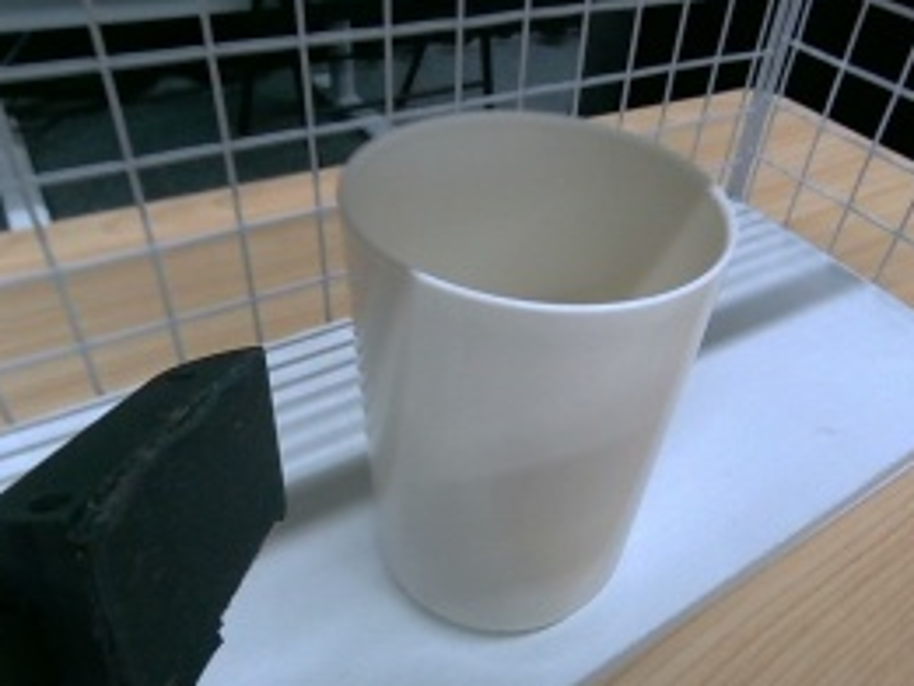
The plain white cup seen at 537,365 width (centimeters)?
6.3 cm
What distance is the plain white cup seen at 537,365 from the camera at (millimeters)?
121 mm
